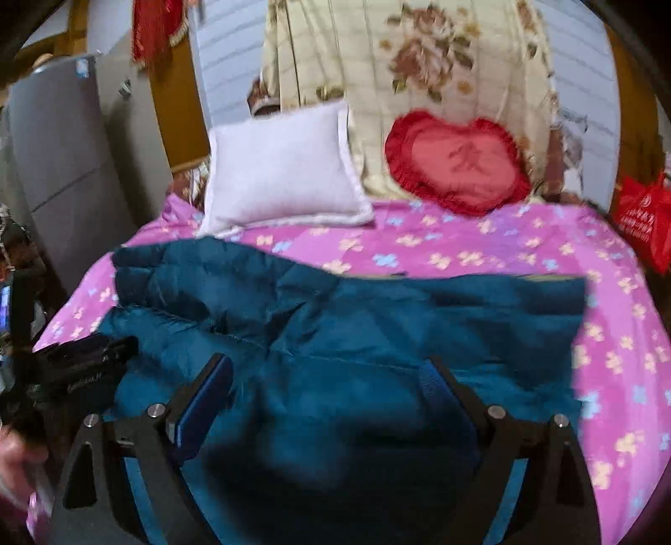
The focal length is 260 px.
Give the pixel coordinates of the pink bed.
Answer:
(607,318)

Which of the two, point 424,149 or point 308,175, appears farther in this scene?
point 424,149

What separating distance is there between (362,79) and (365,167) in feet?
0.925

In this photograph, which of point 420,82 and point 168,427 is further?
point 420,82

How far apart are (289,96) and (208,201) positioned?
0.387m

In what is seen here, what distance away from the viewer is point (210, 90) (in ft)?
2.589

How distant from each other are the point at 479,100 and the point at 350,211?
563mm

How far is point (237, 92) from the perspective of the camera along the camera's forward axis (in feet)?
2.577

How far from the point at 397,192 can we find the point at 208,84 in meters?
0.942

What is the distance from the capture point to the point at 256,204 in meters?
0.555

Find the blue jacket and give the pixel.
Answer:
(357, 318)

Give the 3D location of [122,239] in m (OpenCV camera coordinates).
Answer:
(-1.070, -0.251, 1.034)

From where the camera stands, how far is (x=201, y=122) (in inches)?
34.56

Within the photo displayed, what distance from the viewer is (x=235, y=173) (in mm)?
573

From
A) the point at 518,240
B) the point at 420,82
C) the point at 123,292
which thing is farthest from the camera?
the point at 420,82

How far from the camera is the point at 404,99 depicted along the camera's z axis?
1.913 ft

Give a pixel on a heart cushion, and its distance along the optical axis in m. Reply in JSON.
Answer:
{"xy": [459, 161], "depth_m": 0.575}

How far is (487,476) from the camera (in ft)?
0.134

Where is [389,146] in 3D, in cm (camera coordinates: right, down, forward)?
(19.3, -41.6, 66.2)

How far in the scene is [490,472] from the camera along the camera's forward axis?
0.138 feet
